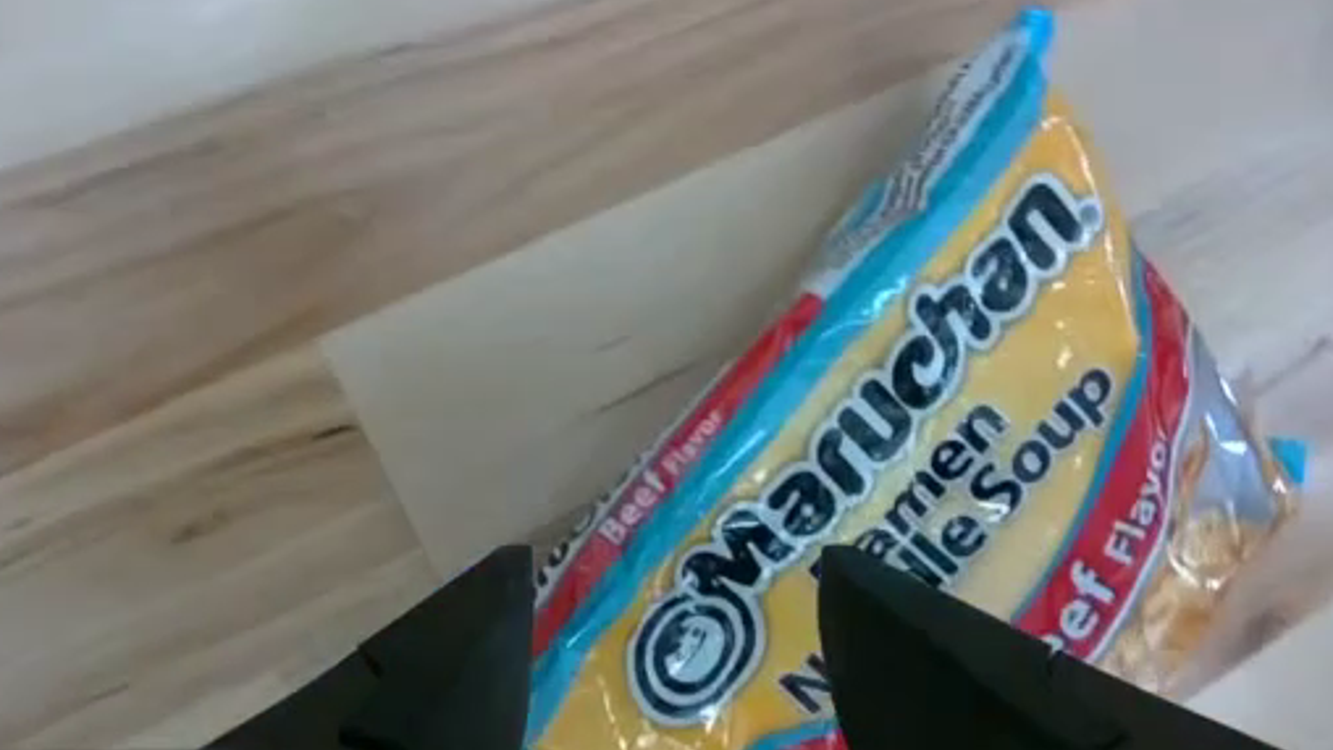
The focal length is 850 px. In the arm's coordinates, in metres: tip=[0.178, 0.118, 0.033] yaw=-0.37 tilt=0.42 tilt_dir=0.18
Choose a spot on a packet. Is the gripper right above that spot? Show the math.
Packet: pixel (972, 418)
Where the gripper would land: (642, 564)
Offset right in the image ≈ 0.052 m
Offset up in the image ≈ 0.019 m
Image right, in the arm's axes = (cos(yaw), sin(yaw)) = (cos(-0.37), sin(-0.37)) = (0.932, -0.362)
Image up, in the arm's axes = (-sin(yaw), cos(yaw)) = (0.362, 0.932)
Move = offset right × image right + offset up × image up = 0.052 × (0.932, -0.362) + 0.019 × (0.362, 0.932) = (0.055, -0.001) m
Target = tip + move = (0.178, 0.118) + (0.055, -0.001) = (0.233, 0.117) m
Distance to move = √(0.055² + (-0.001)²) = 0.055 m
Lined up (within 0.02 m)? 0.055 ≥ 0.02, so no
